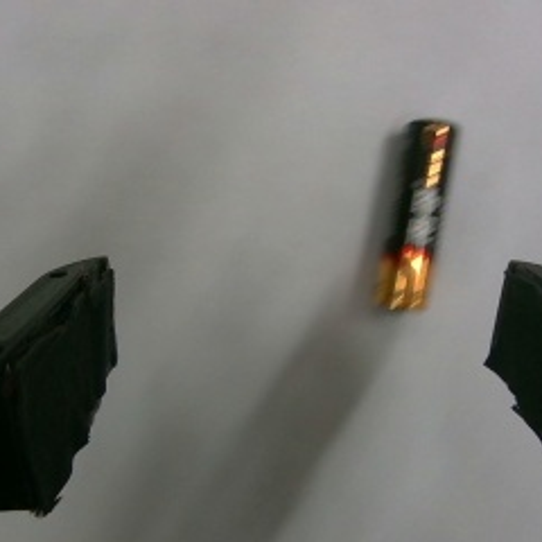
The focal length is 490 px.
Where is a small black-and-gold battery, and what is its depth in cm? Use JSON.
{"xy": [416, 213], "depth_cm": 13.0}
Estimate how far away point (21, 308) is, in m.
0.08
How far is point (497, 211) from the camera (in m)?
0.14
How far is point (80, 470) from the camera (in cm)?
13.7
